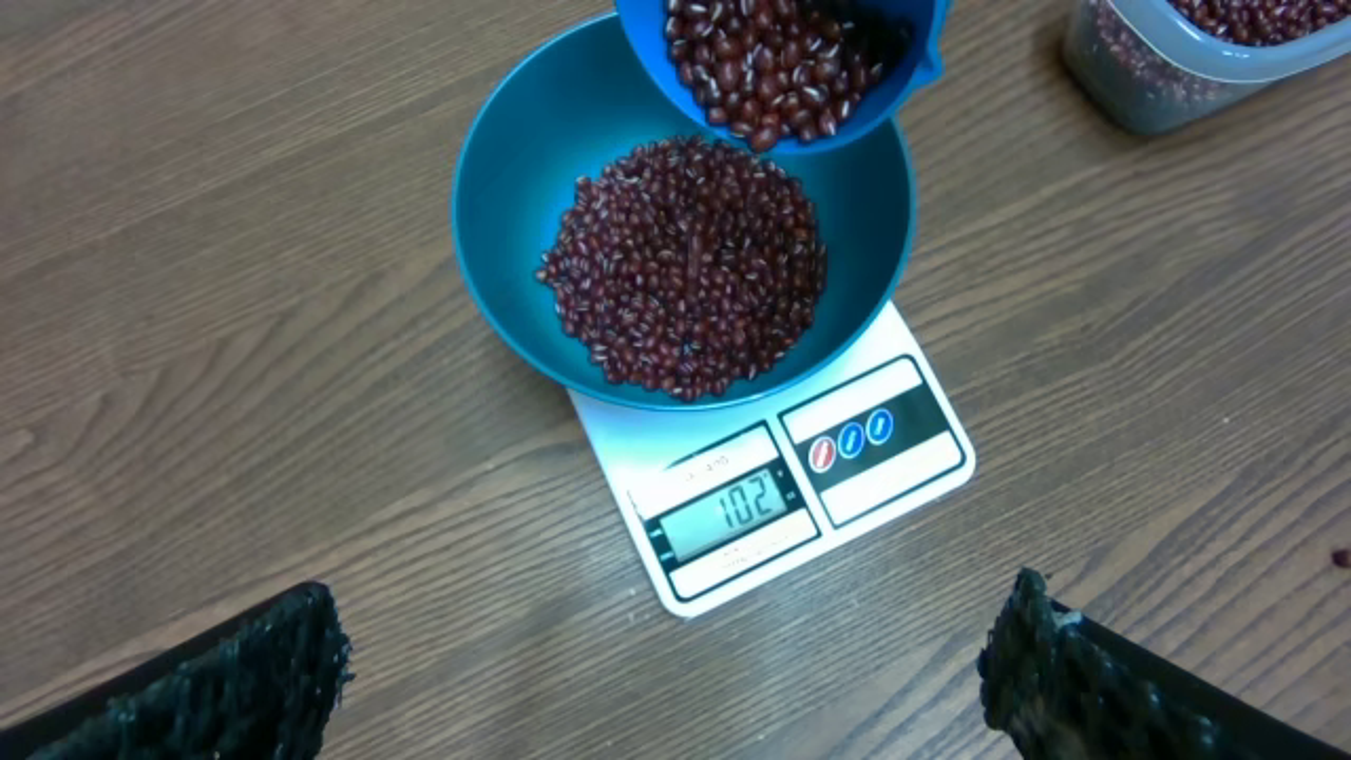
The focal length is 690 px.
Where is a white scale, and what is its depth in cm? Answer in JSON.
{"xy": [752, 484], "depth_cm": 29.8}
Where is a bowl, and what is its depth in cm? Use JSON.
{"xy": [575, 106], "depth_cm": 29.2}
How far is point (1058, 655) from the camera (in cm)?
8.3
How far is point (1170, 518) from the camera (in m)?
0.305
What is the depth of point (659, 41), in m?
0.193
